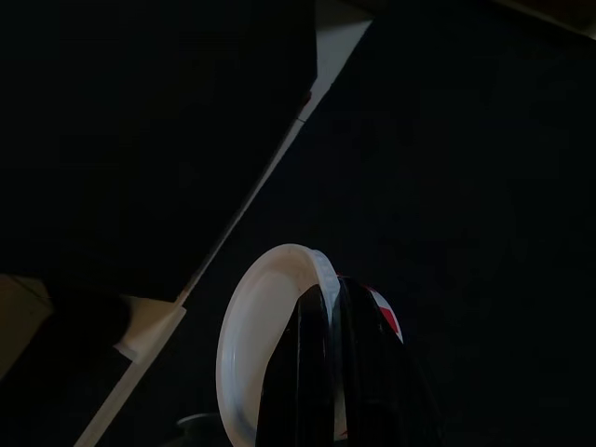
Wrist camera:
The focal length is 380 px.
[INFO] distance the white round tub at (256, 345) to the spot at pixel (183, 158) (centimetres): 35.7
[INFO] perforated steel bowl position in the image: no perforated steel bowl visible
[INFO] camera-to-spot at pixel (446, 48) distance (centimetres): 81.1
